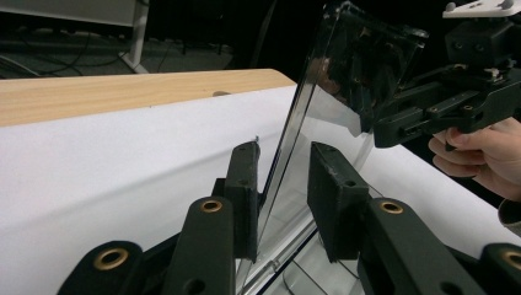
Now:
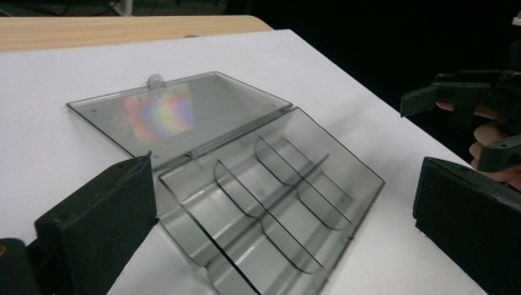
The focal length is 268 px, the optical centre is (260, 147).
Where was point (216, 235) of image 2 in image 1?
out of view
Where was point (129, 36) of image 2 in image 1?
[158, 95]
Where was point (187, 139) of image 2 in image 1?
hidden
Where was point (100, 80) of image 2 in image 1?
[135, 152]
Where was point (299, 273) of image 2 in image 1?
out of view
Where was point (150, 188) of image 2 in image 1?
on the gripper
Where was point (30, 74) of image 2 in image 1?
[56, 149]
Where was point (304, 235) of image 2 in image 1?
out of view
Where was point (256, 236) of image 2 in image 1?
out of view
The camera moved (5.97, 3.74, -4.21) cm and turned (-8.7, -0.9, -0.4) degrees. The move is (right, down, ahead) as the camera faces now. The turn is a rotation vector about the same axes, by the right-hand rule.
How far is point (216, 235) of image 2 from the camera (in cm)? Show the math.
In image 1: out of view, so can't triangulate
Estimated depth ≈ 21.1 cm
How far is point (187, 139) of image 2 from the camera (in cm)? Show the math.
In image 1: hidden, so can't triangulate
Estimated depth ≈ 26.3 cm
